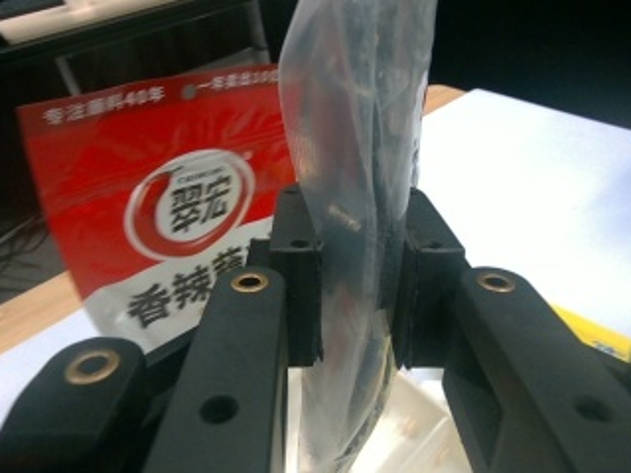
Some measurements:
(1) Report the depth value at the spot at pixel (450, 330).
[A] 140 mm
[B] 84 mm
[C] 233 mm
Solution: B
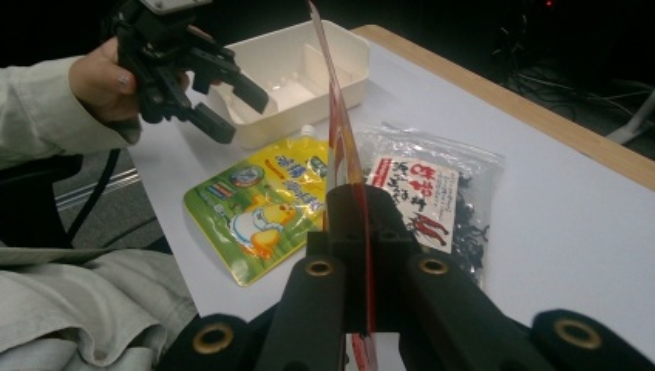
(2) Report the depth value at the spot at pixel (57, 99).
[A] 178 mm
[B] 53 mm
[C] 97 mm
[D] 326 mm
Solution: D
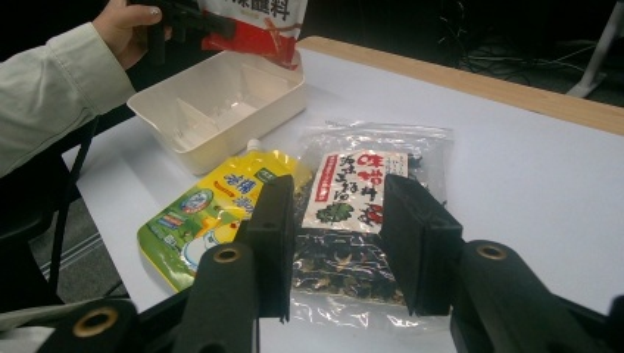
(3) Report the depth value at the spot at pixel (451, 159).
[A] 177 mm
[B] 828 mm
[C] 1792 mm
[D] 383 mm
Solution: D
